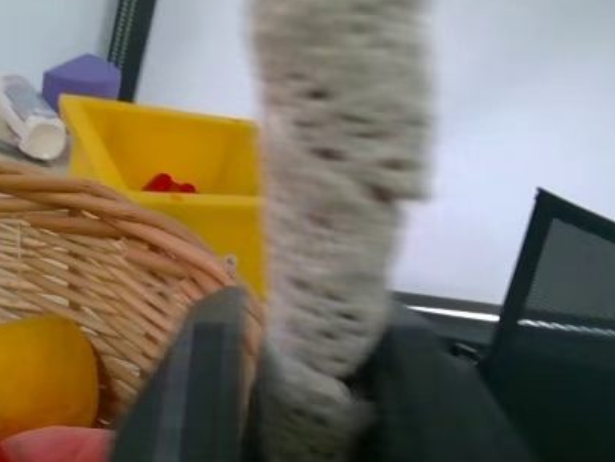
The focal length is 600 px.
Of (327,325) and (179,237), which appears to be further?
(179,237)

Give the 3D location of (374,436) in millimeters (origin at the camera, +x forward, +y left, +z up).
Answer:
(65, -7, -22)

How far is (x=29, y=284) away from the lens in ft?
0.668

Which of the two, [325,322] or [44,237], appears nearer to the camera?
[325,322]

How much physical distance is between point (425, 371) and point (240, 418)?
0.021 meters

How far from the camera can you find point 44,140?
468mm

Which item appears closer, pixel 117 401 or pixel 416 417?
pixel 416 417

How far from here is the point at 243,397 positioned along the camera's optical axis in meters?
0.063

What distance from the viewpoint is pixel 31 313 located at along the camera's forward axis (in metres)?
0.206

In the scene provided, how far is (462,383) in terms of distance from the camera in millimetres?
66

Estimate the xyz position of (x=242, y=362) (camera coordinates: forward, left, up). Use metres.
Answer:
(0.066, 0.007, -0.015)

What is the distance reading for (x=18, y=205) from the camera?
7.69 inches

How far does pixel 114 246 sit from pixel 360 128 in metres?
0.151

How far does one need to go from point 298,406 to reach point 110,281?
14.8 cm

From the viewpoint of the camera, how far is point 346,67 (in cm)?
6.4

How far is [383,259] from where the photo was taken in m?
0.066

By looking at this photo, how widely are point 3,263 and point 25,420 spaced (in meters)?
0.067

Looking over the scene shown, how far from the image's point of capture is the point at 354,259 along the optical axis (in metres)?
0.064

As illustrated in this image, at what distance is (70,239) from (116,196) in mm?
23

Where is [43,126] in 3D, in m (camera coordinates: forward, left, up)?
(0.463, 0.210, 0.083)

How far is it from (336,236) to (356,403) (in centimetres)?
1.9
